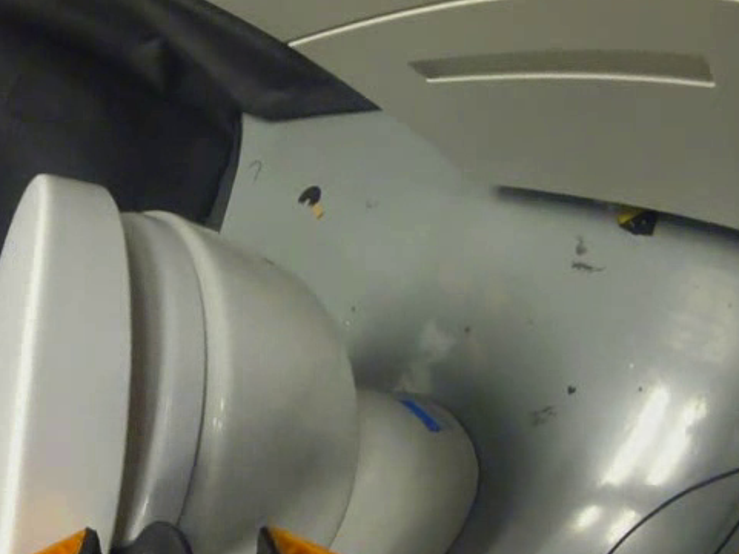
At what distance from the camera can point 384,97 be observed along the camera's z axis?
387mm

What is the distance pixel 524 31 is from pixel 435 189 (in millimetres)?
390

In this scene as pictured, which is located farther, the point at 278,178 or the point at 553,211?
the point at 278,178

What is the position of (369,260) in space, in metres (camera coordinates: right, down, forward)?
(0.001, -0.024, 0.640)

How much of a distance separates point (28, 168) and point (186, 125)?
357 mm

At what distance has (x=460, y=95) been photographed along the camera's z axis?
32.8 centimetres

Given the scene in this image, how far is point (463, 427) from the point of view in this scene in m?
0.48

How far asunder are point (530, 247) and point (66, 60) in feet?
3.13

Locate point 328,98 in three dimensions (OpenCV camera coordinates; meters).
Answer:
(-0.049, -0.346, 0.814)

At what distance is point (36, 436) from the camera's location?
0.11 metres

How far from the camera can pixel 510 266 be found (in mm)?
514

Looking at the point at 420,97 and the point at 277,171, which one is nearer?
the point at 420,97

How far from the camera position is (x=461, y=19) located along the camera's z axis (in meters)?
0.23

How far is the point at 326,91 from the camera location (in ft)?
2.71

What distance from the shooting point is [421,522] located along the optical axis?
34.4 cm

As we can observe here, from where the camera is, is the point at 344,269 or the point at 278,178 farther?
the point at 278,178

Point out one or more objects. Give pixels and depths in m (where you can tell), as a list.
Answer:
- grey floor (569, 369): 0.437 m
- thin cable (647, 517)
- bowl (261, 369)

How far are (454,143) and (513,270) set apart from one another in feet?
0.54
